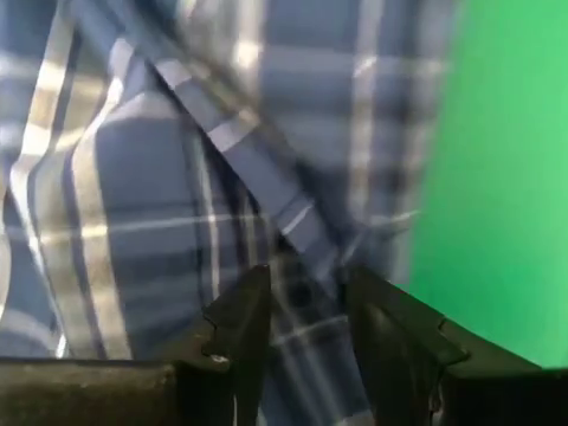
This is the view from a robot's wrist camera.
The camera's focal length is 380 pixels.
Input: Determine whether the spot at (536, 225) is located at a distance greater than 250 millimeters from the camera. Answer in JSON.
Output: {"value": false}
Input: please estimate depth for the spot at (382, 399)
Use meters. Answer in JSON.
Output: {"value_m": 0.080}
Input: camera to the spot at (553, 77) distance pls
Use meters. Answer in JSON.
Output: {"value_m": 0.112}
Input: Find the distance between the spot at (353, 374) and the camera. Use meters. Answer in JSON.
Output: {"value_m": 0.115}
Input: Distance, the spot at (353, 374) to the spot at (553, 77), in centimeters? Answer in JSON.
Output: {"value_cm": 10.2}
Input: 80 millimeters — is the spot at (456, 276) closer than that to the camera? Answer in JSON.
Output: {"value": false}
